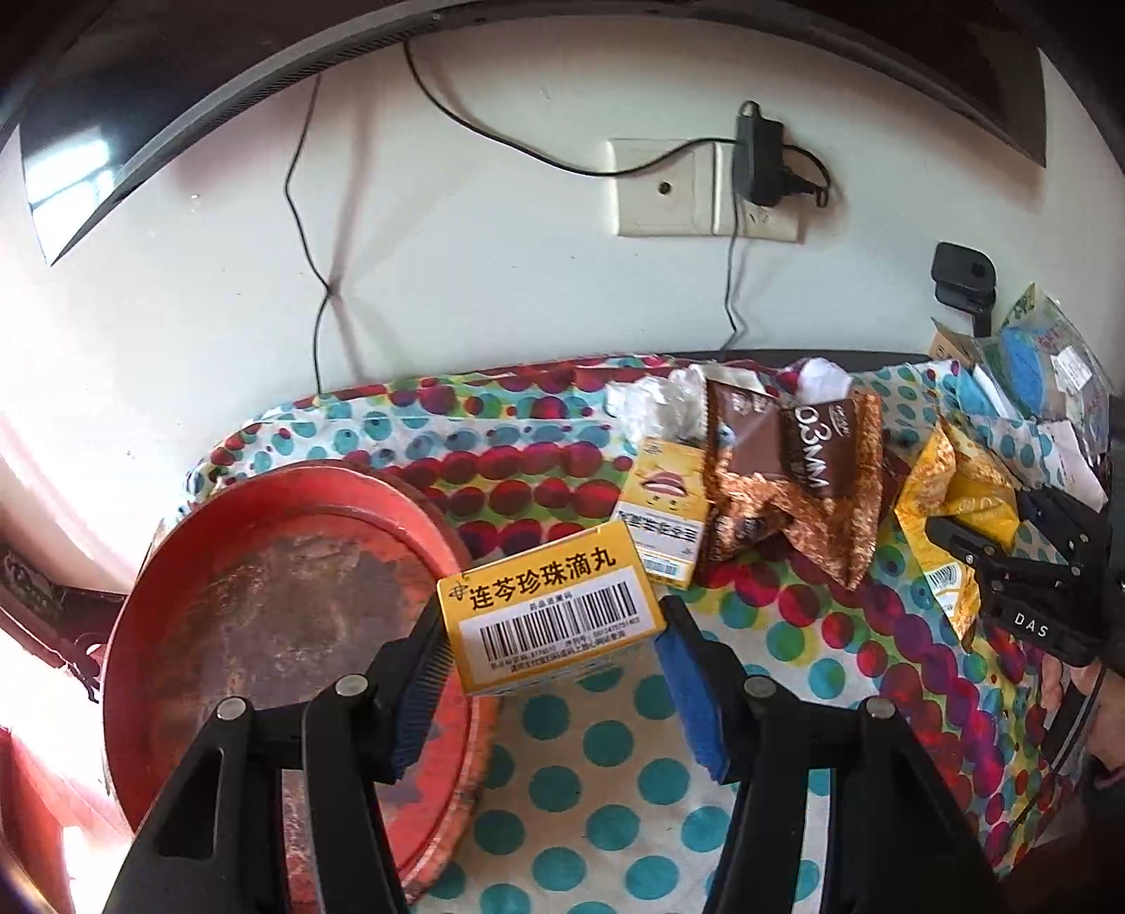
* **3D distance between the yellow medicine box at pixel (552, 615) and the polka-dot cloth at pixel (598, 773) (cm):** 13.1
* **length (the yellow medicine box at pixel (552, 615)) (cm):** 5.0
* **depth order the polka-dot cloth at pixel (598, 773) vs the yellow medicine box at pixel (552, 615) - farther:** polka-dot cloth
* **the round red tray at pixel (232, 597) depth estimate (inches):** 9.9
